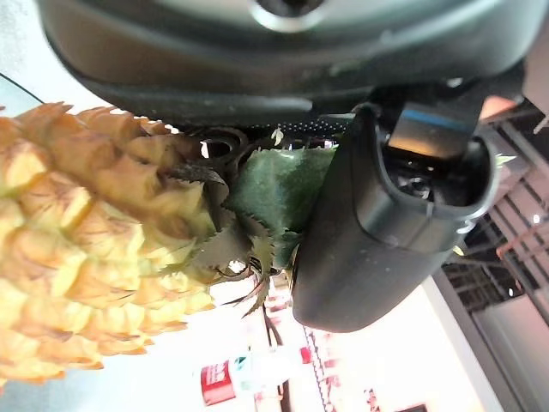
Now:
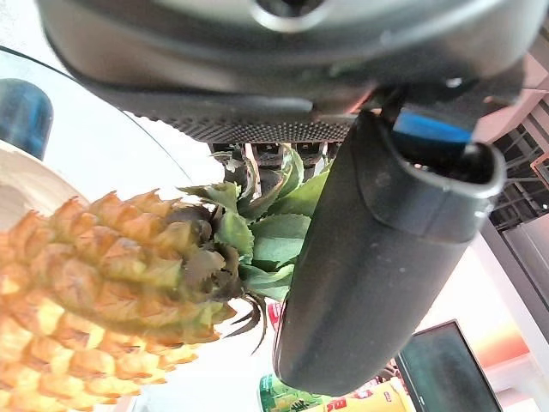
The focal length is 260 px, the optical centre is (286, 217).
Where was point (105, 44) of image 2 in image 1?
on the gripper
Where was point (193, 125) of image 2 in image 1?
on the gripper
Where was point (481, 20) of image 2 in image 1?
on the gripper
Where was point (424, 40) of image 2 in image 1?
on the gripper
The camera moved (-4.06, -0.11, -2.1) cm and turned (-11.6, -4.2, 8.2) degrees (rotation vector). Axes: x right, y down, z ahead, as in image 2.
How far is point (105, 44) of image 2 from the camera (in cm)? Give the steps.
Same point in image 1: it moves with the camera, so can't triangulate
Estimated depth ≈ 4.3 cm
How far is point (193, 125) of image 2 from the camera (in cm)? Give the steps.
Same point in image 1: it moves with the camera, so can't triangulate
Estimated depth ≈ 6.7 cm
